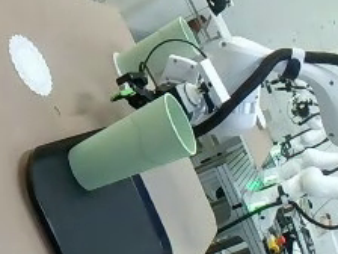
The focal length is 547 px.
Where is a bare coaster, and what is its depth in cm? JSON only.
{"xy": [26, 64], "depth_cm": 74.2}
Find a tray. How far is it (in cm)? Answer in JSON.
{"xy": [115, 251], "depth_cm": 76.2}
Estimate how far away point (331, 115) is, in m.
0.87
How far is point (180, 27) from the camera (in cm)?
102.4
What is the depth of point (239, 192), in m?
2.79
